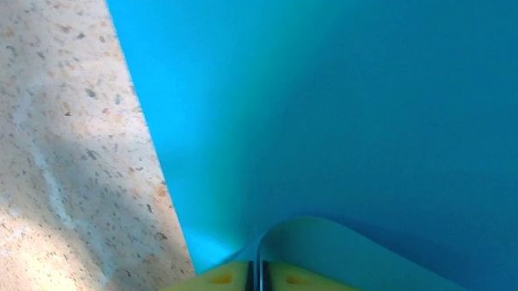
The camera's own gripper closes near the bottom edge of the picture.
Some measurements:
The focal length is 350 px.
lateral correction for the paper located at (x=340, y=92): Right.
